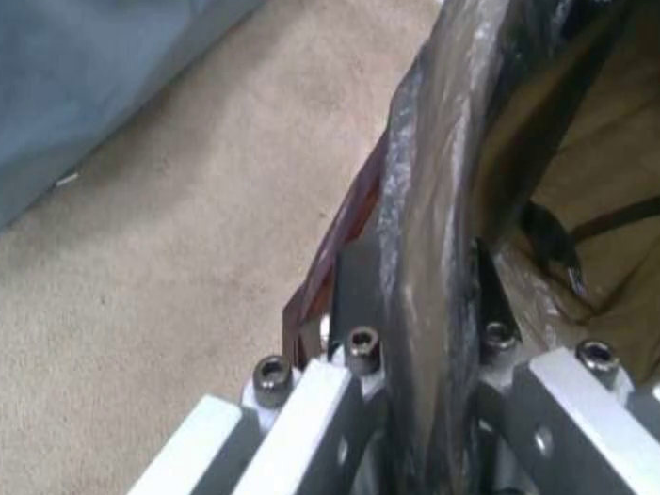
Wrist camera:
Compute the depth of the spot at [161, 183] in camera coordinates. Answer in millimetres. 537
Is the spot at [111, 425] farther from the camera than the spot at [12, 135], or is it the other way around? spot at [111, 425]
What distance is there between the spot at [244, 160] and the spot at [12, 135] in millimetres? 270
Depth ordering question: the spot at [82, 440] in front of the spot at [244, 160] relative to the camera? Yes or no? Yes.
Quick one: depth of the spot at [167, 43] in millimetres? 448
Estimate the camera's range to the spot at [168, 327]. Answer in millimetres. 456
Please estimate how far the spot at [111, 425] lies from the spot at [82, 440]. Answer in millimetres. 22
